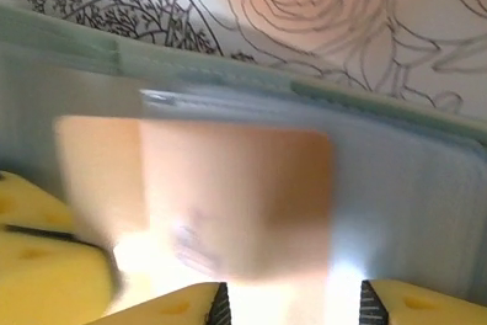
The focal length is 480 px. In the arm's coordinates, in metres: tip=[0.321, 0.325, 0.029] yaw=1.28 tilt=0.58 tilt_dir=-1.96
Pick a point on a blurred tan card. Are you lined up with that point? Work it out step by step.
Blurred tan card: at (228, 193)
Where the gripper would land: (308, 289)
Offset right in the image ≈ -0.016 m
Offset up in the image ≈ 0.019 m
Image right, in the arm's axes = (cos(yaw), sin(yaw)) = (cos(1.28), sin(1.28)) = (0.287, 0.958)
Image up, in the arm's axes = (-sin(yaw), cos(yaw)) = (-0.958, 0.287)
Move = offset right * image right + offset up * image up = -0.016 * (0.287, 0.958) + 0.019 * (-0.958, 0.287) = (-0.023, -0.010) m
Target = tip + move = (0.321, 0.325) + (-0.023, -0.010) = (0.298, 0.315) m
Distance to move = sqrt((-0.023)^2 + (-0.010)^2) = 0.025 m
Lined up (within 0.02 m)? 0.025 >= 0.02, so no
